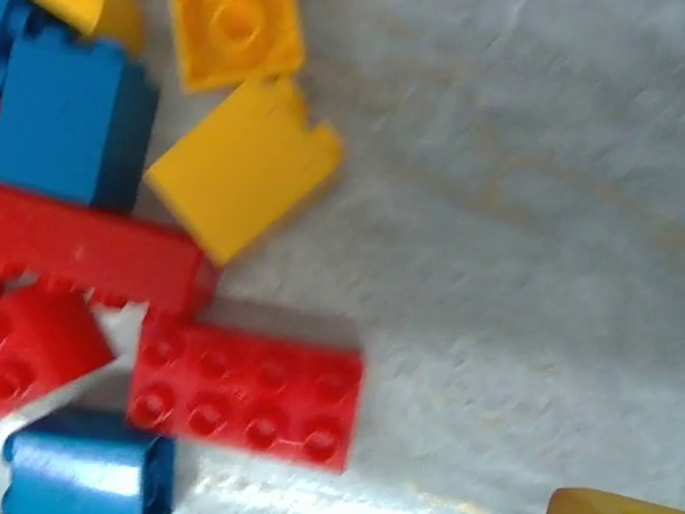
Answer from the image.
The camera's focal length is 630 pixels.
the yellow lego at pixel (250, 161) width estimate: 41 mm
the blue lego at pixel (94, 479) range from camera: 168 mm
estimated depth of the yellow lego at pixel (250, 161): 158 mm
